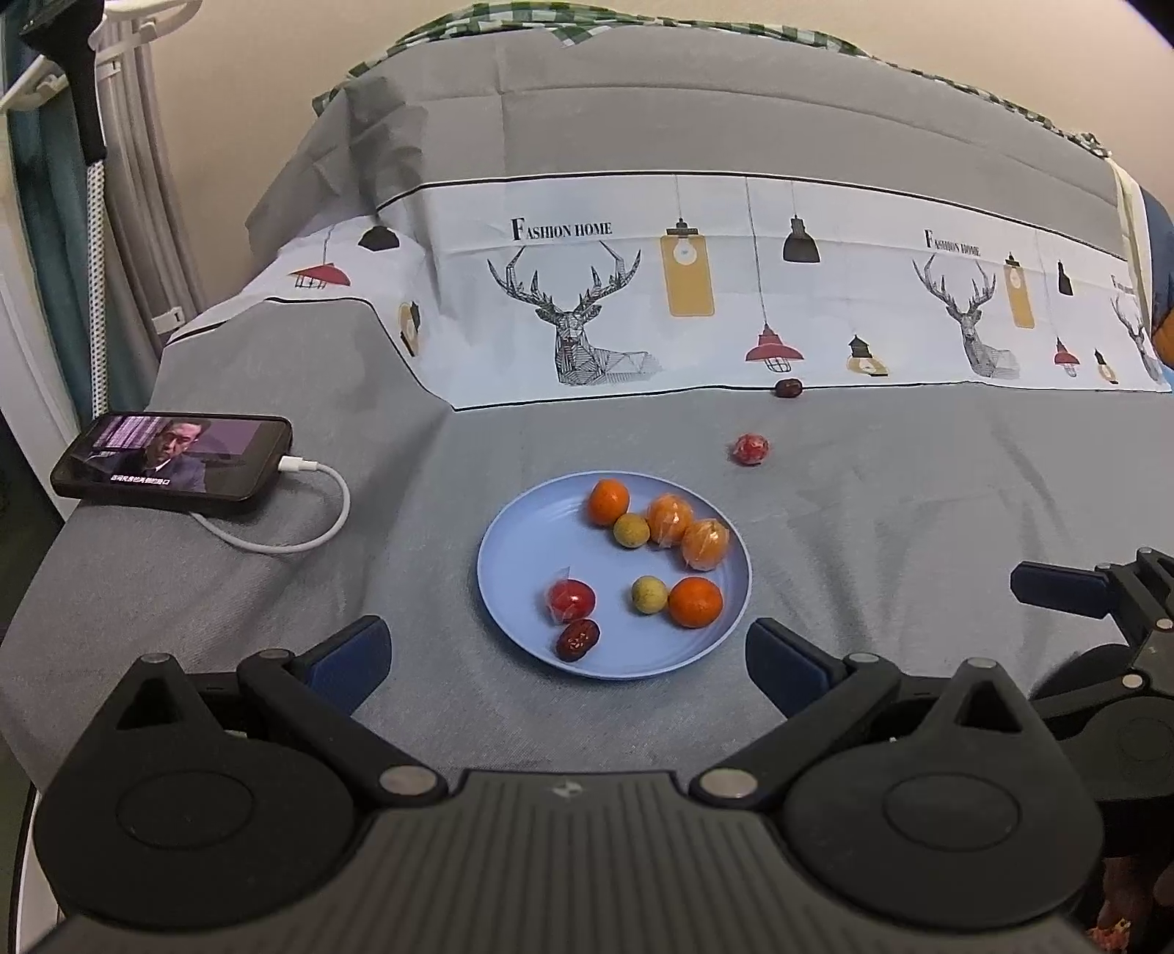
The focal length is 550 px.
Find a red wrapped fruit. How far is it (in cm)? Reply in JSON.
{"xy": [569, 600], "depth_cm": 36.2}
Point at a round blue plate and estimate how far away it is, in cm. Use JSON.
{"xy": [507, 580], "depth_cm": 39.2}
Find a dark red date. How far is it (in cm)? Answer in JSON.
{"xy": [578, 639], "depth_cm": 34.4}
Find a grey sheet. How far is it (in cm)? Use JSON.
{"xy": [918, 514], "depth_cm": 43.8}
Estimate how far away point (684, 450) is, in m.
0.53
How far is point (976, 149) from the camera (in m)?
0.59
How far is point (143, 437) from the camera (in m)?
0.26
